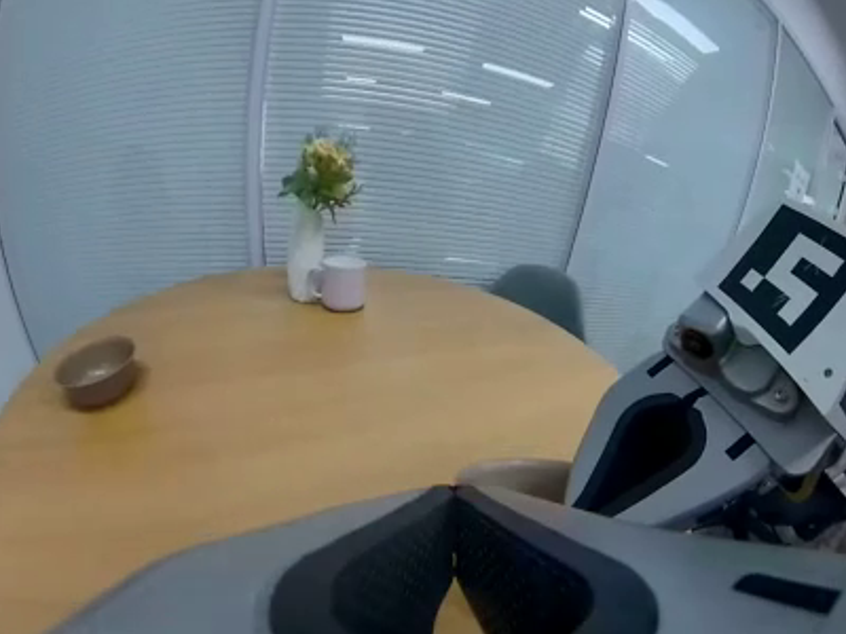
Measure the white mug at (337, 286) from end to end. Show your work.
Actual span ≈ 10.4 cm
Edge pixels: (337, 256), (337, 311)
Span in the image = 311 − 256 = 55 px
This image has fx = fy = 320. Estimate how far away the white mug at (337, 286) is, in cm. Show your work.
Distance from the camera = focal length × actual span ÷ span in the image = 320 × 10.4 ÷ 55 = 60.5 cm
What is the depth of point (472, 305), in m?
0.751
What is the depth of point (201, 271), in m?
0.849
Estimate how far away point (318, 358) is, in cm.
45.7
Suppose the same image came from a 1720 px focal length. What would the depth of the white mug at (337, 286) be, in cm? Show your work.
Distance from the camera = focal length × actual span ÷ span in the image = 1720 × 10.4 ÷ 55 = 325.2 cm
